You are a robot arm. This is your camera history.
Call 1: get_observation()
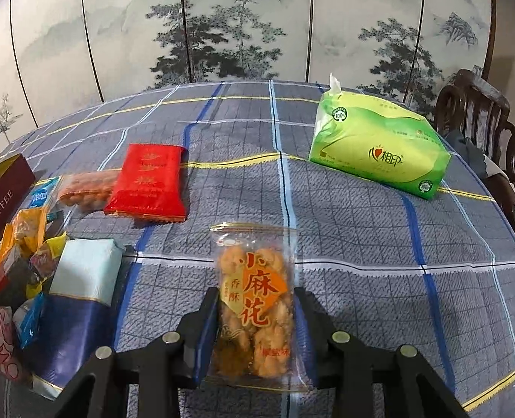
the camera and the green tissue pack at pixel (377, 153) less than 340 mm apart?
yes
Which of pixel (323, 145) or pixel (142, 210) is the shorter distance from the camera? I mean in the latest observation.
pixel (142, 210)
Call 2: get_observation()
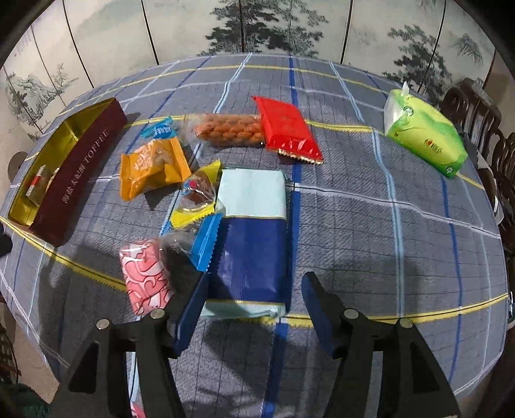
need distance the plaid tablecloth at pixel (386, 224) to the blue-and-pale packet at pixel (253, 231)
121 mm
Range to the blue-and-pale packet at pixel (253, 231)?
131 mm
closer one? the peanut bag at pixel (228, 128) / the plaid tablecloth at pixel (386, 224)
the plaid tablecloth
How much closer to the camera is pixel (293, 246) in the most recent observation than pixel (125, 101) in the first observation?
275 mm
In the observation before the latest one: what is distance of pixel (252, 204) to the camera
174 mm
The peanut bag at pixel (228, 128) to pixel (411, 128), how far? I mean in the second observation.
227 mm
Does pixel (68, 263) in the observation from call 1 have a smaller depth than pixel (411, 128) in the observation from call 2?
yes
